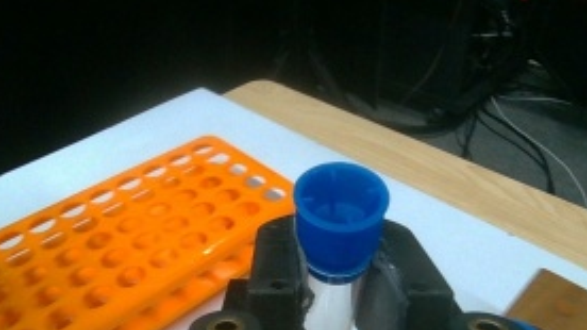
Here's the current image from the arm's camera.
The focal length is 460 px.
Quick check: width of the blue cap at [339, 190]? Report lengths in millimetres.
around 12 mm
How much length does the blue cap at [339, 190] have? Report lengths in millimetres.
around 19 mm
